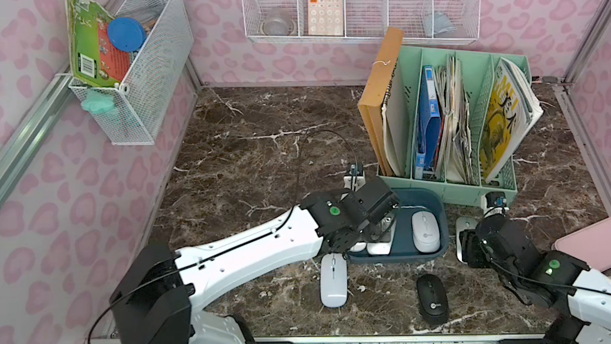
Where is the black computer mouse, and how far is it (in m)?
(433, 302), 0.794 m
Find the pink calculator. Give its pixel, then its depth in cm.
(325, 9), 95.9 cm
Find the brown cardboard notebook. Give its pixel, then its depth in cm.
(370, 109), 74.3 cm
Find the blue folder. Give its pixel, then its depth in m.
(429, 124), 0.869 m
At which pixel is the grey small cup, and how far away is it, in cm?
(442, 24), 102.2 cm
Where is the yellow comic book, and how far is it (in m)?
(514, 107), 0.855 m
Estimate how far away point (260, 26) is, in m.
0.999
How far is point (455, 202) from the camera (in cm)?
94.0
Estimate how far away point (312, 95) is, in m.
1.211
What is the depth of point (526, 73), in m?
0.887
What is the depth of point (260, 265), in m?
0.479
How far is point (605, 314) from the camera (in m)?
0.526
